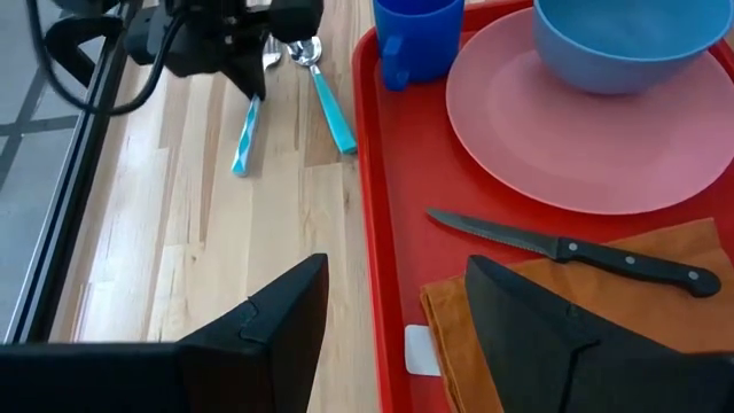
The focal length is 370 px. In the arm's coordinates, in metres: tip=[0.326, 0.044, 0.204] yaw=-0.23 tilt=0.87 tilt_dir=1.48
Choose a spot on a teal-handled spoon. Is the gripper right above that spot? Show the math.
Teal-handled spoon: pixel (330, 109)
Going straight down, the gripper lands at: (427, 362)
Offset right in the image ≈ -0.081 m
Offset up in the image ≈ 0.245 m
Image right, in the arm's axes = (cos(yaw), sin(yaw)) = (cos(-0.23), sin(-0.23)) = (0.974, -0.228)
Image up, in the arm's axes = (-sin(yaw), cos(yaw)) = (0.228, 0.974)
Move = offset right * image right + offset up * image up = -0.081 * (0.974, -0.228) + 0.245 * (0.228, 0.974) = (-0.023, 0.257) m
New position = tip + move = (0.326, 0.044) + (-0.023, 0.257) = (0.303, 0.301) m
Length of the move = sqrt((-0.023)^2 + 0.257^2) = 0.258 m
Lined up (within 0.02 m)? 0.258 >= 0.02, so no
